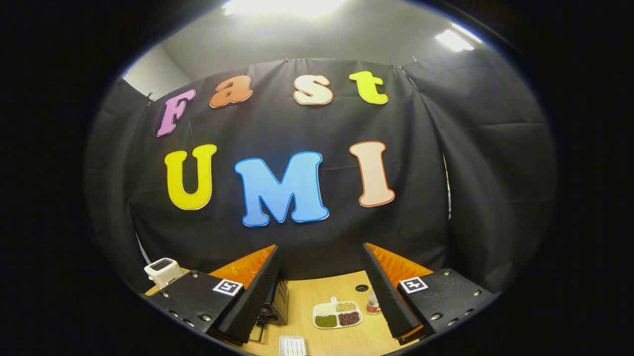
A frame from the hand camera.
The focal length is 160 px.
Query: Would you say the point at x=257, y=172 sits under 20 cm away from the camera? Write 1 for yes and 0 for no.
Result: 0
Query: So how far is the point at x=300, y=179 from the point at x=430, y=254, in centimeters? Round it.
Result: 80
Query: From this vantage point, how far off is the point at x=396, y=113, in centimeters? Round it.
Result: 64
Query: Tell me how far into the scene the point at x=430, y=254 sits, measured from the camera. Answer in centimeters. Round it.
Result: 59
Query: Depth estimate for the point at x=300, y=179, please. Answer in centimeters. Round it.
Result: 58
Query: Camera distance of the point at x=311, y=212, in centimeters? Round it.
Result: 58
